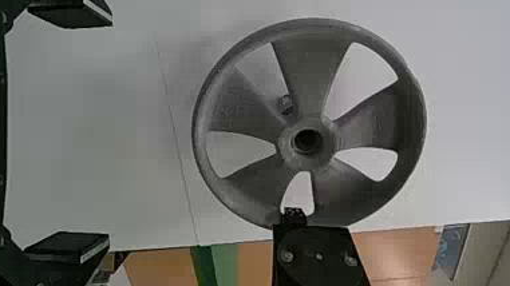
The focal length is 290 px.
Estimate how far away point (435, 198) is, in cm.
56.5
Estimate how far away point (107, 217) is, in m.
0.555
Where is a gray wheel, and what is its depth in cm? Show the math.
Location: (383, 123)
Edges: (193, 126), (425, 118)
Size in the image = √((425 − 193)² + (126 − 118)²) = 232 px
Actual size ≈ 27.1 cm
Distance = focal length × actual size ÷ size in the image = 290 × 27.1 ÷ 232 = 33.9 cm
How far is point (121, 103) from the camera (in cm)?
45.6
